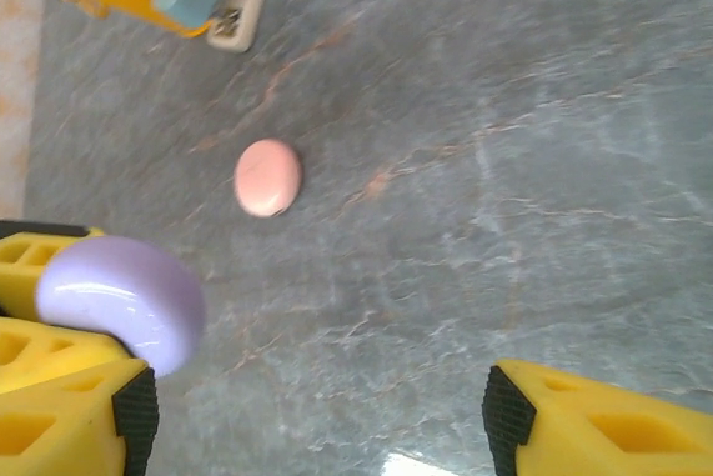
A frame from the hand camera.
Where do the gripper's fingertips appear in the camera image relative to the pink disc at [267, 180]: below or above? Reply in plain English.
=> In the camera image, the gripper's fingertips are below the pink disc at [267, 180].
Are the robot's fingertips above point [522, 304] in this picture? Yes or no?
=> No.
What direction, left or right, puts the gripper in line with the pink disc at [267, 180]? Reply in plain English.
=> To reach the pink disc at [267, 180], the hand has to go left.
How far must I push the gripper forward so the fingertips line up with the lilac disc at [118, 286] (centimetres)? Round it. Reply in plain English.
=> Along the gripper's pointing direction, the lilac disc at [118, 286] lies ahead of the fingertips by 4 cm.
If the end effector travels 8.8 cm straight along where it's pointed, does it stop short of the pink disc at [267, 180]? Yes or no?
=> Yes
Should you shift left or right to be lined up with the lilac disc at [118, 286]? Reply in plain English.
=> Aligning the TCP with the lilac disc at [118, 286] requires a shift to the left.
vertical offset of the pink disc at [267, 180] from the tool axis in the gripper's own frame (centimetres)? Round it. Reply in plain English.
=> The up/down offset of the pink disc at [267, 180] from the tool axis, in the gripper's own frame, is 5 cm down.
